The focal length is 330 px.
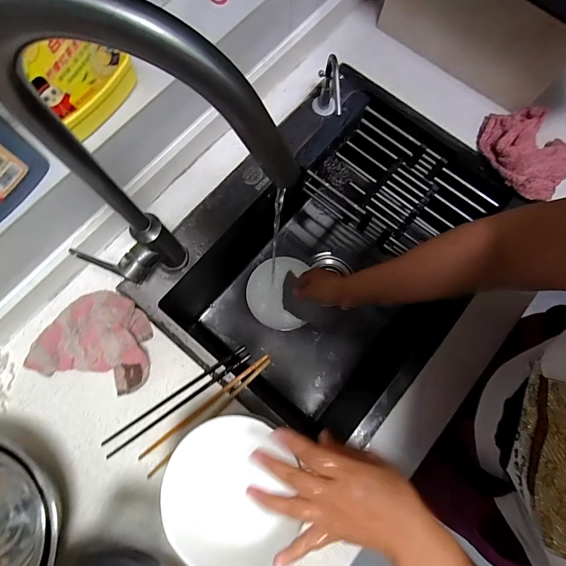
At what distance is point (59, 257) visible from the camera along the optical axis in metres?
0.485

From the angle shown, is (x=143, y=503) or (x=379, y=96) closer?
(x=143, y=503)

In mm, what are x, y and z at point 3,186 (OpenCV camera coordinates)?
(-314, -107, 368)

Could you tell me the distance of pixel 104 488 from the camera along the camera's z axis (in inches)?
17.15

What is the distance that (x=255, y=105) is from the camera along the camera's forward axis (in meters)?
0.188

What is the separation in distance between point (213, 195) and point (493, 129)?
484 millimetres

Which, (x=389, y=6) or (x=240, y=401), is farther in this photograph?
(x=389, y=6)

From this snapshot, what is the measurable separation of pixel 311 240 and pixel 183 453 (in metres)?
0.606

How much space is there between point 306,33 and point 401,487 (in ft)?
2.189

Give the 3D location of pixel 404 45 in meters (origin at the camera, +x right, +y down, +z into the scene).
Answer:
(0.220, -0.429, 0.616)

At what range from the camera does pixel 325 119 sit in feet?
1.943

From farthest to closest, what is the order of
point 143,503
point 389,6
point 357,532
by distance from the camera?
point 389,6 > point 143,503 > point 357,532

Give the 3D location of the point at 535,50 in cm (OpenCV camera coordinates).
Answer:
(35.5, -32.8, 48.4)

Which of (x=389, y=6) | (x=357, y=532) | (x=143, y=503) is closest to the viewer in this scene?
(x=357, y=532)

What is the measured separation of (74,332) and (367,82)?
0.642 m

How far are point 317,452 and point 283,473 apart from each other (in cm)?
3.7

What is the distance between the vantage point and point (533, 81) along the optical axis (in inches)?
20.60

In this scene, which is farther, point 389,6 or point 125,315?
point 389,6

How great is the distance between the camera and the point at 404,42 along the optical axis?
0.616 metres

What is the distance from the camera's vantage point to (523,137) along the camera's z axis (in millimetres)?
550

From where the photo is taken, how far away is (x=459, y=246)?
1.289ft

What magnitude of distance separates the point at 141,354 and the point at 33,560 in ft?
0.909

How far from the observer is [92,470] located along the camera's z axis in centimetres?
44.2
